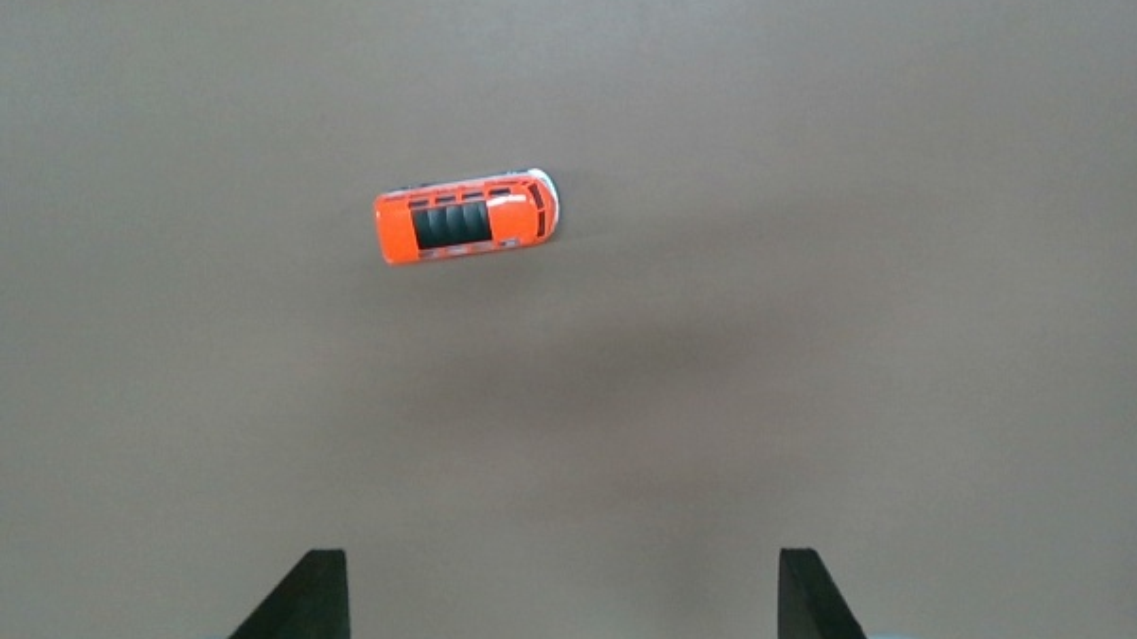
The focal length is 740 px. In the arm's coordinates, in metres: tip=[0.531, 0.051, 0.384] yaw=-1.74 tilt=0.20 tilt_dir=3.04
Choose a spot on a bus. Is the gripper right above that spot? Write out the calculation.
Bus: pixel (464, 220)
Going straight down, the gripper lands at: (588, 219)
Gap right in the image ≈ -0.082 m
Gap up in the image ≈ 0.011 m
Image right, in the arm's axes = (cos(yaw), sin(yaw)) = (cos(-1.74), sin(-1.74)) = (-0.168, -0.986)
Image up, in the arm's axes = (-sin(yaw), cos(yaw)) = (0.986, -0.168)
Move = gap right * image right + gap up * image up = -0.082 * (-0.168, -0.986) + 0.011 * (0.986, -0.168) = (0.025, 0.079) m
Target = tip + move = (0.531, 0.051) + (0.025, 0.079) = (0.556, 0.130) m
Length of the move = sqrt(0.025^2 + 0.079^2) = 0.083 m
Lined up (within 0.02 m)? 0.083 >= 0.02, so no
